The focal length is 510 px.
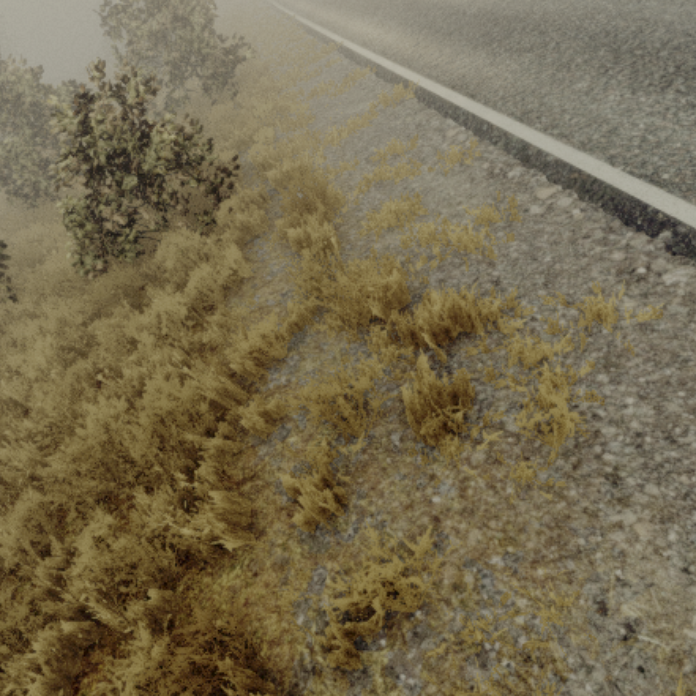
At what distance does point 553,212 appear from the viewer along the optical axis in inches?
193

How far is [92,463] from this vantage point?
13.3 feet

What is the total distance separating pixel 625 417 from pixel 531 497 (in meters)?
0.77

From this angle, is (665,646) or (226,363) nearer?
(665,646)

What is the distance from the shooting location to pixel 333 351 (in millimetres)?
4512

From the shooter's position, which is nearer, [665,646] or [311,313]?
[665,646]

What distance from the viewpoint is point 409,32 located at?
11.1 metres

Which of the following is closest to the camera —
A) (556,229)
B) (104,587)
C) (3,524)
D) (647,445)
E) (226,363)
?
(647,445)

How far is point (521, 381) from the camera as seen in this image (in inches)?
141

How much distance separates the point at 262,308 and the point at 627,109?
4.29 meters

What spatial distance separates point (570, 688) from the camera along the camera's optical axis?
2.32 metres

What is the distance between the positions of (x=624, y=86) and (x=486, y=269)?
304 cm

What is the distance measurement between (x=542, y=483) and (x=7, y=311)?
8.81 meters

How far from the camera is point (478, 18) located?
980cm

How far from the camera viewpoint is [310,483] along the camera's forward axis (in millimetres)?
3254

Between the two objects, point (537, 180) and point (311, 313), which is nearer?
point (311, 313)

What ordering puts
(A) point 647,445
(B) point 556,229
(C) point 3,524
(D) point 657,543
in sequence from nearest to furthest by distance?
(D) point 657,543 < (A) point 647,445 < (C) point 3,524 < (B) point 556,229

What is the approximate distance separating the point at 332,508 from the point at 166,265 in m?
4.52

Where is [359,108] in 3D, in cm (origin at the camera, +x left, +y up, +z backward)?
(-16, 441, -927)

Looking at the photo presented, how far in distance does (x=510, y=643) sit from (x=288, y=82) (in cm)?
1287

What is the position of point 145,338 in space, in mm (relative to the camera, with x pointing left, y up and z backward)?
(2265, 110, -5450)

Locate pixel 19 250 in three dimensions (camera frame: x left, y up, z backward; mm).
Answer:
(6428, 1917, -9332)

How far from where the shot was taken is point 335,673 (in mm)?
2672
